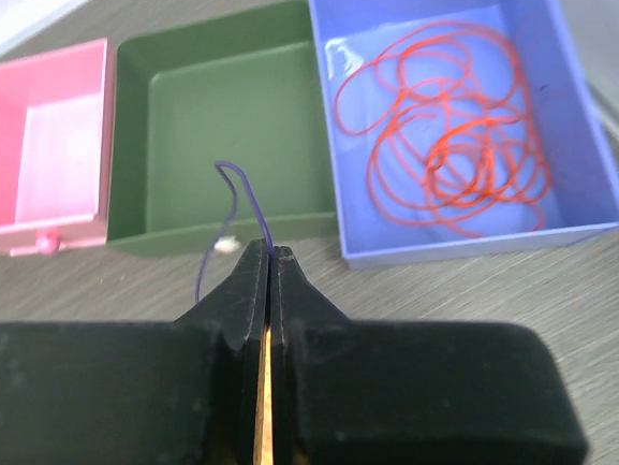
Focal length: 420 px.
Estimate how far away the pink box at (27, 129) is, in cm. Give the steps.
Actual size ≈ 18.8 cm
Edge pixels: (21, 254), (32, 57)
Apparent size = √((32 − 21)² + (254 − 57)²) = 197 px
Depth = focal length × actual size / apparent size = 420 × 18.8 / 197 = 40.1 cm
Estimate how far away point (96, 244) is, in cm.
39.5
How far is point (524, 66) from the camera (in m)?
0.336
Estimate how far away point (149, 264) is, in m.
0.379
